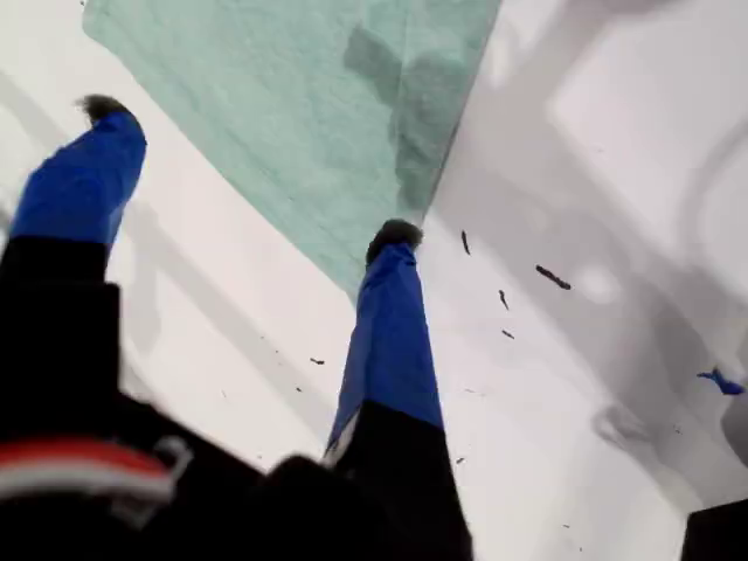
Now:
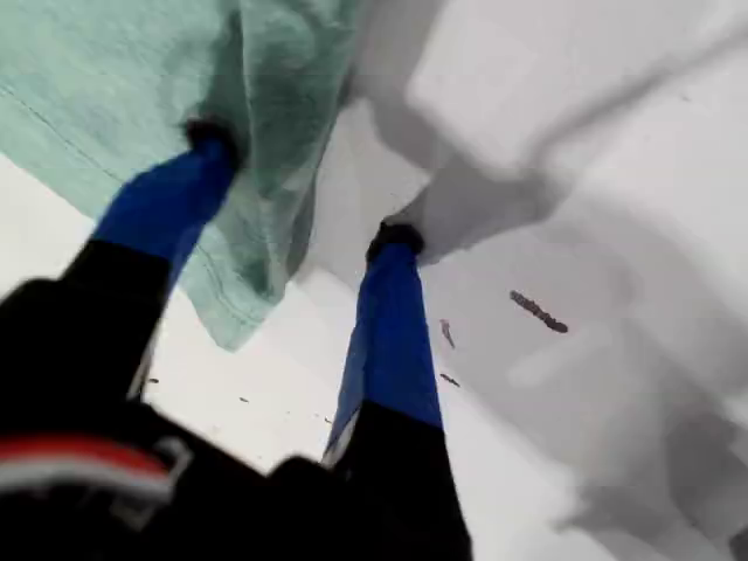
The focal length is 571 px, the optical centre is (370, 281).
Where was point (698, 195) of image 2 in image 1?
[661, 176]
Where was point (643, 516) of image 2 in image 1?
[667, 436]
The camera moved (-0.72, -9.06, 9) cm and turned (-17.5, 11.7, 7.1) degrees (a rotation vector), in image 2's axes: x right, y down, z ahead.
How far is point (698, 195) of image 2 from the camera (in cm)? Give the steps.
In image 1: (661, 176)
Lens distortion: small
Corrected for the turn = (661, 176) rotated by (17.5, -11.7, -7.1) degrees = (524, -35)
Disparity in y = -35 - 195 = -230 px
Pixels from centre = -35 - 281 = -316 px
Depth = (focal length · move down - pixels from centre · move ahead) / disparity = (571 · (-9.06) - (-316) · 9) / (-230) = (-5173.26 - (-2844)) / (-230) = -2329.26 / (-230) = 10.1 cm
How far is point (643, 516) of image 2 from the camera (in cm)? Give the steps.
In image 1: (667, 436)
Lens distortion: small
Corrected for the turn = (667, 436) rotated by (17.5, -11.7, -7.1) degrees = (530, 226)
Disparity in y = 226 - 516 = -290 px
Pixels from centre = 226 - 281 = -55 px
Depth = (focal length · move down - pixels from centre · move ahead) / disparity = (571 · (-9.06) - (-55) · 9) / (-290) = (-5173.26 - (-495)) / (-290) = -4678.26 / (-290) = 16.1 cm
